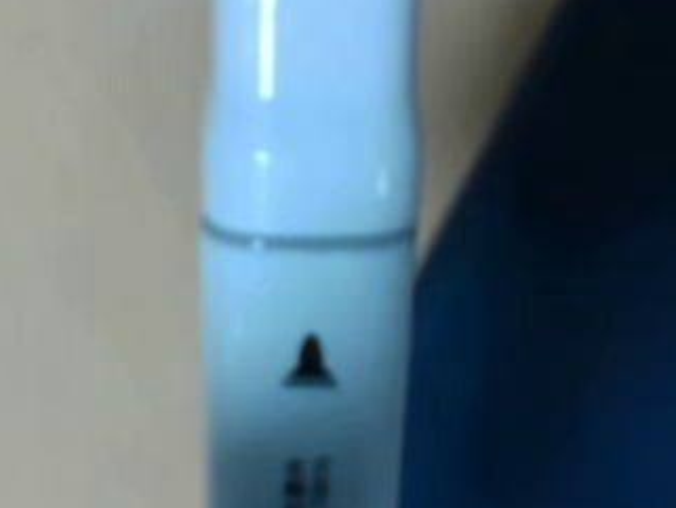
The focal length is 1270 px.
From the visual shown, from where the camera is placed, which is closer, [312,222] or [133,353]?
[312,222]

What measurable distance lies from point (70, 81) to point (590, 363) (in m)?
0.103

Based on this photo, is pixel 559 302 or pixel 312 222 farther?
pixel 559 302

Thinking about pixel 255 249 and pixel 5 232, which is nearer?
pixel 255 249

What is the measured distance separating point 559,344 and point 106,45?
0.094 metres

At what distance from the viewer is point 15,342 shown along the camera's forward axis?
0.229 m

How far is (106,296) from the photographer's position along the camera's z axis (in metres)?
0.227

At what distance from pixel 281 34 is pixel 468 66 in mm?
133

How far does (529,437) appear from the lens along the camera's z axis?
0.777 feet

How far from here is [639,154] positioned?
0.215m

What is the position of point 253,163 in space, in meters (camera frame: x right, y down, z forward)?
(-0.006, -0.006, 0.088)

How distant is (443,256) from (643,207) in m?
0.034

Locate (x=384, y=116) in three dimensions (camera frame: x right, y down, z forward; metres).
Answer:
(0.003, -0.009, 0.088)

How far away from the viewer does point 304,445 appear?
0.093 m

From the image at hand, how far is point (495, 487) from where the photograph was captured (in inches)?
9.49

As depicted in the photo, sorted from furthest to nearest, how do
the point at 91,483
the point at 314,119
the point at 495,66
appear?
the point at 91,483 > the point at 495,66 > the point at 314,119

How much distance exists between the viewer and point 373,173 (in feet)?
0.291

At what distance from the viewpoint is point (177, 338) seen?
0.760 feet

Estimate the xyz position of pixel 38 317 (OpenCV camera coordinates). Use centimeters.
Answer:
(-5.4, 1.1, 22.7)

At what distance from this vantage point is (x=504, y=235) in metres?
0.220

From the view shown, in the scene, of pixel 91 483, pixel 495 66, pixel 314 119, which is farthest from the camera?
pixel 91 483

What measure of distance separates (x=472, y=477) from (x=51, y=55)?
0.108m
